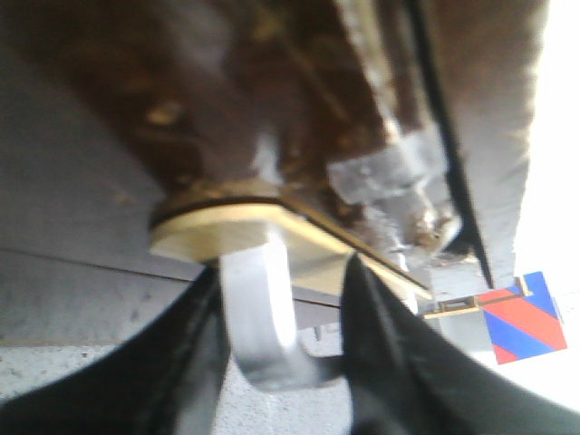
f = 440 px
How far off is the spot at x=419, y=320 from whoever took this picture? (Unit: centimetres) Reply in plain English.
Seen from the camera, the spot at x=419, y=320 lies at a depth of 9.1 centimetres.

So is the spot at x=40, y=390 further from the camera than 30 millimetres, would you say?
Yes

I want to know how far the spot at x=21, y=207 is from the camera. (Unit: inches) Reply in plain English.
In this image, the depth of the spot at x=21, y=207 is roughly 2.9 inches.

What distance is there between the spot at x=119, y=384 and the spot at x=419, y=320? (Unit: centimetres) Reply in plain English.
The 3D distance between the spot at x=119, y=384 and the spot at x=419, y=320 comes to 5.7 centimetres.

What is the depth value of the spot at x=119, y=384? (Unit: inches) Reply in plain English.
From where the picture was taken, the spot at x=119, y=384 is about 2.7 inches away.

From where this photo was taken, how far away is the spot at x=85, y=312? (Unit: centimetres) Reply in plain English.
The distance between the lens and the spot at x=85, y=312 is 13.8 centimetres.

